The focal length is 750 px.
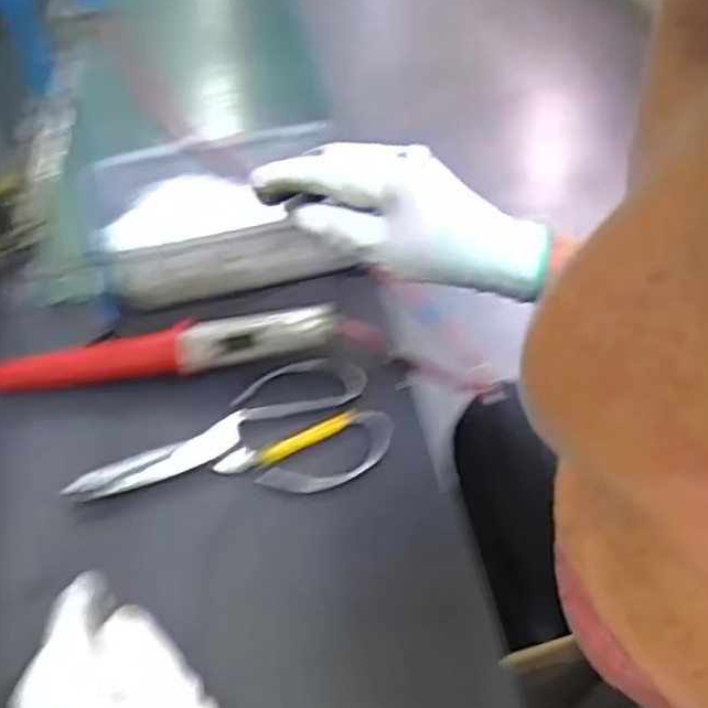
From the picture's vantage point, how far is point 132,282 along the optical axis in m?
0.605

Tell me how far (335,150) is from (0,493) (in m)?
0.316

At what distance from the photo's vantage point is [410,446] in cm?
51.7

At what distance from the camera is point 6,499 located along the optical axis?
508mm

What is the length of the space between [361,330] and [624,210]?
2.208 m

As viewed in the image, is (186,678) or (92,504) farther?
(92,504)

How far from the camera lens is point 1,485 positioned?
0.512 meters

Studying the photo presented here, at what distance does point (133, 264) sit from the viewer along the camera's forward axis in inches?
22.99

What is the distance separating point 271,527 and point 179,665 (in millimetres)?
127

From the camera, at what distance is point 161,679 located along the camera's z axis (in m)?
0.349

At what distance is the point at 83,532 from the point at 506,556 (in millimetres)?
438

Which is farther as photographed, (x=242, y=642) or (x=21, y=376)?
(x=21, y=376)

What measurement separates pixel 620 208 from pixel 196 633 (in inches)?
95.31

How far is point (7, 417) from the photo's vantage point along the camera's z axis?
21.12 inches

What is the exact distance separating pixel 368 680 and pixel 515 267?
0.254 metres

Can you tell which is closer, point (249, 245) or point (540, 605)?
point (249, 245)

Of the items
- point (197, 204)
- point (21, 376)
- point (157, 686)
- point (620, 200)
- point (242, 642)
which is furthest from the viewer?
point (620, 200)

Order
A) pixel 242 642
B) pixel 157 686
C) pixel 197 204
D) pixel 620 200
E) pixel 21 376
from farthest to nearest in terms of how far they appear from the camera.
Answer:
pixel 620 200 → pixel 197 204 → pixel 21 376 → pixel 242 642 → pixel 157 686

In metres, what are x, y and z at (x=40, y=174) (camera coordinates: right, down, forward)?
(-0.322, -0.185, 0.787)

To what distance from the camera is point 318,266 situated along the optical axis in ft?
2.083

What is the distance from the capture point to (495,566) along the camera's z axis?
74.6 cm

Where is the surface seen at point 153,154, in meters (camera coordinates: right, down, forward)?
(-0.181, -0.180, 0.686)

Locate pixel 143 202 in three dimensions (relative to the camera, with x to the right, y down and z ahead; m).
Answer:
(-0.189, -0.137, 0.684)
